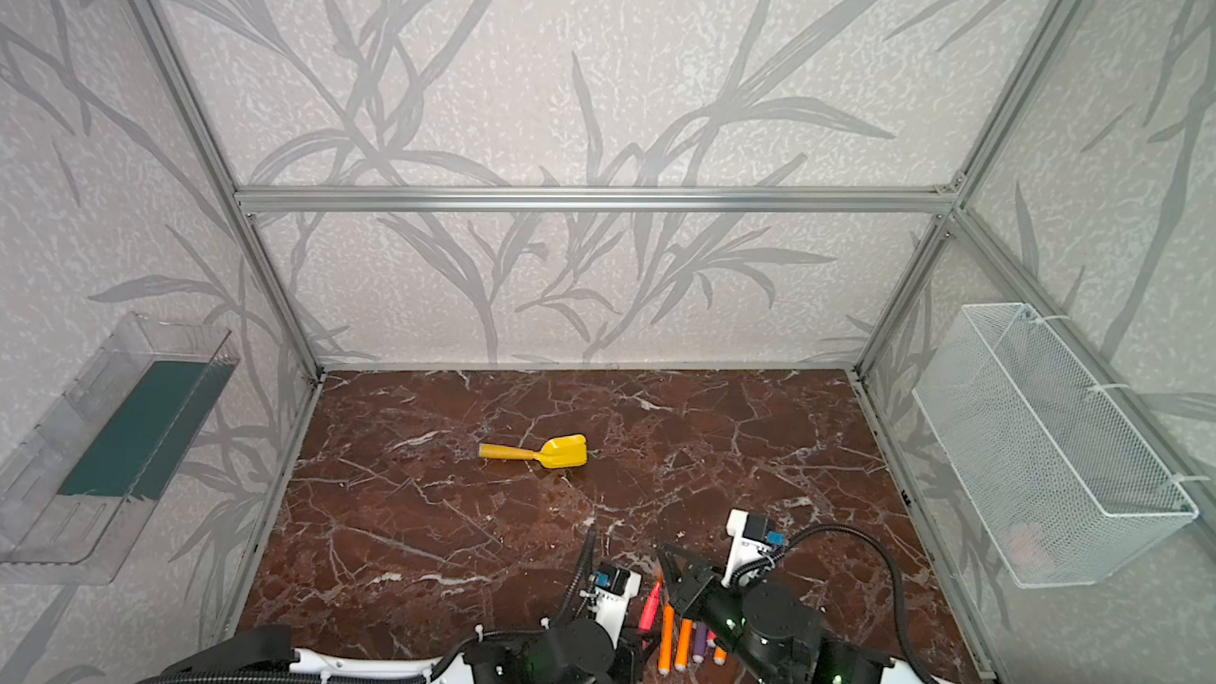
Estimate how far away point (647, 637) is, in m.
0.719
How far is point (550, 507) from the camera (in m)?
1.022
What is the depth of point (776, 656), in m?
0.573
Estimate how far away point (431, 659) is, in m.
0.550
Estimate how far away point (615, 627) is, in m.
0.671
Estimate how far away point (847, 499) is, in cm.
103.5
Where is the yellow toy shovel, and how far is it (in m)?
(563, 451), 1.099 m
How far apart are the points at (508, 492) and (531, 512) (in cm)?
5.8
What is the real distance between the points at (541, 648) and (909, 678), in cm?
35.2
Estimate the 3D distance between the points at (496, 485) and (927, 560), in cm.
74.5
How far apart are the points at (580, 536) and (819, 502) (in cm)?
43.3
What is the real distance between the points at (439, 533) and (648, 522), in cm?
35.9
